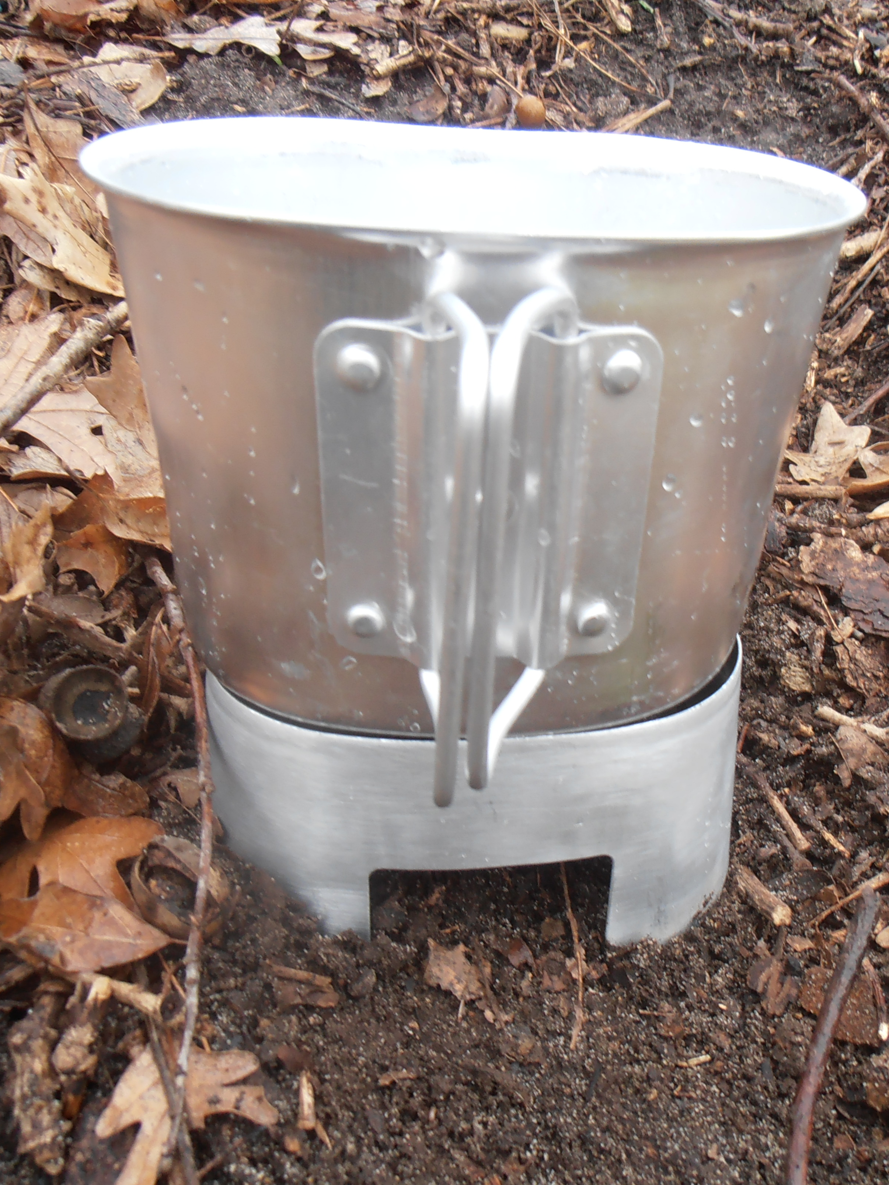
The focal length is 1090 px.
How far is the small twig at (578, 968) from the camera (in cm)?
22.2
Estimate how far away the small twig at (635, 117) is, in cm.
63.6
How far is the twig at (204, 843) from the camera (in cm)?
23.1
